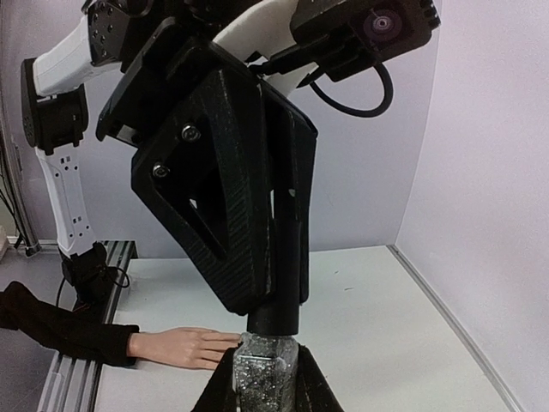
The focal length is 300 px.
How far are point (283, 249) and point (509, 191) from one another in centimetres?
58.2

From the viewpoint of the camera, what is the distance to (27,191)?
0.574 meters

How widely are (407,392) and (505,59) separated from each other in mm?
654

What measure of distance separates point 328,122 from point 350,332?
0.452 meters

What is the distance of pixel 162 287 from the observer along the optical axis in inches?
23.86

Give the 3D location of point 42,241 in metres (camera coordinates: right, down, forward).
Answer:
(-0.614, 0.095, 0.639)

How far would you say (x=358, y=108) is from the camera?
2.086ft

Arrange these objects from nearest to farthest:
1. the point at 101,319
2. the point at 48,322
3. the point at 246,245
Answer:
1. the point at 246,245
2. the point at 48,322
3. the point at 101,319

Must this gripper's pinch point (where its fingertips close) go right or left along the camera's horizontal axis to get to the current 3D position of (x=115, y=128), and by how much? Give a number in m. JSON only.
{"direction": "left", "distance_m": 0.069}

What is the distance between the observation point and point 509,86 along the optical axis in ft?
1.346

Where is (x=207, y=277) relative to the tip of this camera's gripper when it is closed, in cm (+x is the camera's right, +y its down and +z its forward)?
(-2.3, -2.7, 0.3)

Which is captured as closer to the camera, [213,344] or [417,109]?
[213,344]

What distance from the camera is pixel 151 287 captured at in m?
0.601

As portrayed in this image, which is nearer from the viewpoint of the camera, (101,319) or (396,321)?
(101,319)

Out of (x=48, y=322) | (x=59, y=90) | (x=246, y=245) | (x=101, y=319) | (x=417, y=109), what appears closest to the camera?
(x=246, y=245)

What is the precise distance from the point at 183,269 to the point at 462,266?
0.653 meters

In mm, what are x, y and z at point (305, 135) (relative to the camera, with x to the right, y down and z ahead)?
(16, -30, 122)

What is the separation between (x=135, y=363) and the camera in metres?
0.425

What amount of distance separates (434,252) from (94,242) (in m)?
0.763

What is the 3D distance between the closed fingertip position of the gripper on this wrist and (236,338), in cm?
43.5

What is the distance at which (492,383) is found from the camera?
390 millimetres

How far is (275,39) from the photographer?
0.109 m

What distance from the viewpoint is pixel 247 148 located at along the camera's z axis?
0.090 metres

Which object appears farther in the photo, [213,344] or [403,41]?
[213,344]

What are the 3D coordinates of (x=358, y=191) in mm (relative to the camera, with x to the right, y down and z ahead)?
(231, -38, 738)

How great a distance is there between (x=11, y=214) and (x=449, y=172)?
43.63 inches

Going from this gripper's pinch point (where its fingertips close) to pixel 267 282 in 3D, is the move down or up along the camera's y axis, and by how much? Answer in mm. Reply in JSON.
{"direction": "up", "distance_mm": 29}
